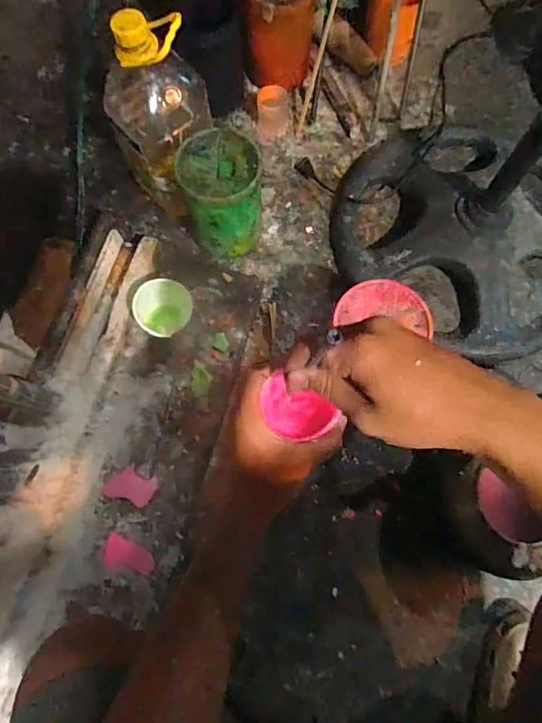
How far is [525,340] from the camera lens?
796mm

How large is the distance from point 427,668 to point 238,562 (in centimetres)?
31.3

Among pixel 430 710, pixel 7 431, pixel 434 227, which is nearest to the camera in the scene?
pixel 7 431

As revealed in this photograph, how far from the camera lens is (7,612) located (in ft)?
2.088

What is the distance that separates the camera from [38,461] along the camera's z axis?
2.154 ft

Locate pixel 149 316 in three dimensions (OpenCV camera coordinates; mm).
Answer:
(-200, -75, 740)

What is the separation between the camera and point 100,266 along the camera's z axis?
0.788m

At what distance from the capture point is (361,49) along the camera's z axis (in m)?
0.956

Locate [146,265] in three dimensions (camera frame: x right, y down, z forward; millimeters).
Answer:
(-217, -167, 784)

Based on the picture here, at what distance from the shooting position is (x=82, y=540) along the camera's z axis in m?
0.700

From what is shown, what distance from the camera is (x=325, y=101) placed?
948 mm

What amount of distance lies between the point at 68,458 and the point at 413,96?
977mm

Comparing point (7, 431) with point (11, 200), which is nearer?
point (7, 431)

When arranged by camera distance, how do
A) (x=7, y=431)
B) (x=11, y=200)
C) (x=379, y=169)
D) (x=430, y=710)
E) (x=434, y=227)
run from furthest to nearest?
(x=11, y=200) > (x=379, y=169) > (x=434, y=227) > (x=430, y=710) > (x=7, y=431)

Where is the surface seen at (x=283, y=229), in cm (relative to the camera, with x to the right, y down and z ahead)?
(2.3, -25.7, 87.7)

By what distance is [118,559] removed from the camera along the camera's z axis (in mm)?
689

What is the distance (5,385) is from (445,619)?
69.9 centimetres

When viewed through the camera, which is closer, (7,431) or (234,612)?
(7,431)

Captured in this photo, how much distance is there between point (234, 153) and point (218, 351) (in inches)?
12.54

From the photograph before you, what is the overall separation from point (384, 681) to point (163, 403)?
534 millimetres

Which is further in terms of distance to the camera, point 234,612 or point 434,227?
point 434,227

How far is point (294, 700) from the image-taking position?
2.162 feet

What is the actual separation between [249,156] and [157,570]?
65.1cm
